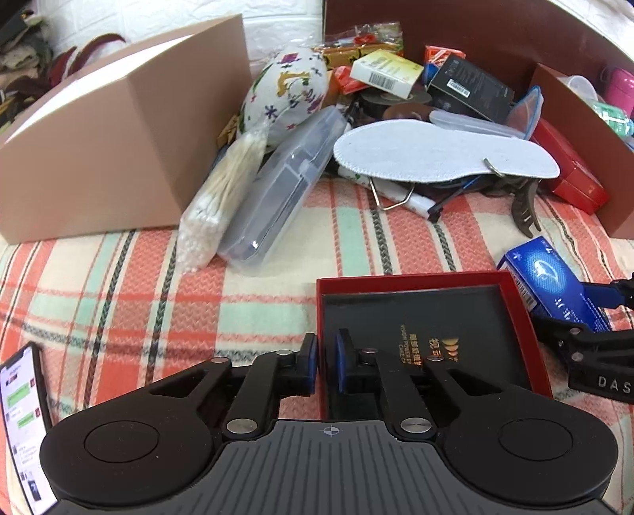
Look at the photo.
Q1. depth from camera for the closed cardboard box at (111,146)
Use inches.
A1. 5.3 inches.

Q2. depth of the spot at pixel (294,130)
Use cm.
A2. 21.4 centimeters.

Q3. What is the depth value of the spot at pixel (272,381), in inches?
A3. 3.1 inches.

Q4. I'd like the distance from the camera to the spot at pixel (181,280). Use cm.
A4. 18.7 centimeters.

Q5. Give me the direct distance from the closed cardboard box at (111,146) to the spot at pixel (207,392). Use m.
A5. 0.162 meters.

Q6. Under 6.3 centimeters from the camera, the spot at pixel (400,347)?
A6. No.

